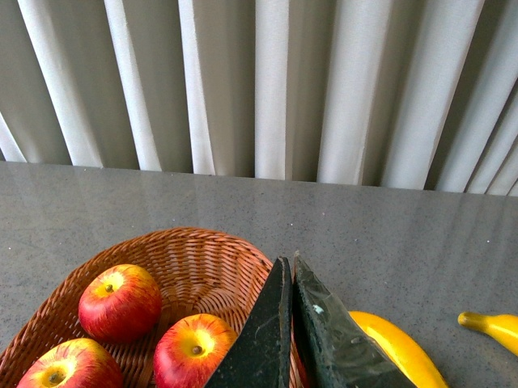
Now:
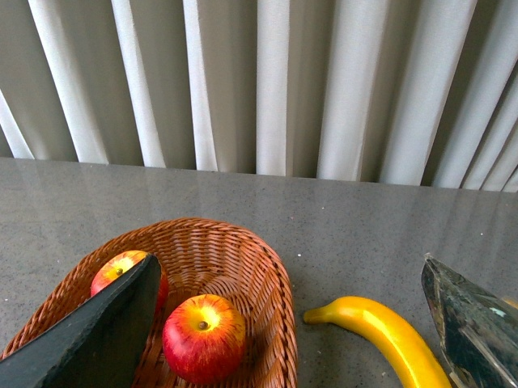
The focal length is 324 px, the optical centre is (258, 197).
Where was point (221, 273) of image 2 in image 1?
[217, 285]
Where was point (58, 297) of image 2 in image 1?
[43, 315]
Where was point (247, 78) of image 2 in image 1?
[245, 79]
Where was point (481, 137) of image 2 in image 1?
[487, 140]
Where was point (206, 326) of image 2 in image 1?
[200, 351]
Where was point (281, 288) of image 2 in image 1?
hidden
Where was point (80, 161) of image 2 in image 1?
[74, 164]
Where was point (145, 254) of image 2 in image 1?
[136, 268]
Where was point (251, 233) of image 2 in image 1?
[249, 244]
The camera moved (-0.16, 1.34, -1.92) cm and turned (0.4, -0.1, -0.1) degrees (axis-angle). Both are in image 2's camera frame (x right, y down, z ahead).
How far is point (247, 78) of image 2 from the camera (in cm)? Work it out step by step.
Match in image 1: (245, 79)
Lens distortion: small
Corrected for the turn = (245, 79) rotated by (-0.4, 0.1, 0.1) degrees = (246, 82)
Parallax in y = 82 - 78 = 4 px, too small to triangulate
Estimated depth ≈ 60.7 cm
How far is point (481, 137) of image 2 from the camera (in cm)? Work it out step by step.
Match in image 1: (487, 140)
Lens distortion: small
Corrected for the turn = (487, 140) rotated by (-0.4, 0.1, 0.1) degrees = (488, 143)
Parallax in x = 488 - 481 = 7 px, too small to triangulate
Estimated depth ≈ 58.7 cm
